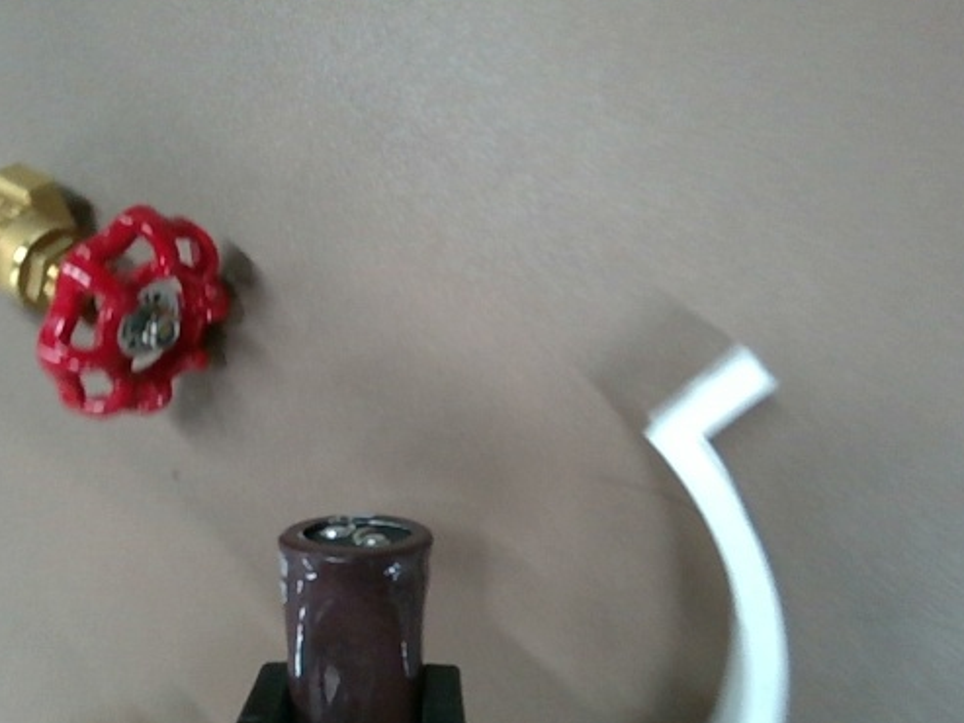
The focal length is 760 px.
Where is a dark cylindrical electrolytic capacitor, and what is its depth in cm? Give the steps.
Pixel: (352, 571)
Endpoints: (290, 687), (419, 687)
Size in pixels = 419 − 290 = 129 px
Physical size ≈ 2.5 cm
Depth = focal length × physical size / size in pixels = 760 × 2.5 / 129 = 14.7 cm
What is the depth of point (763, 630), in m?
0.154
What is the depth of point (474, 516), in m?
0.190
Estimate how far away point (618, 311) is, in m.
0.172
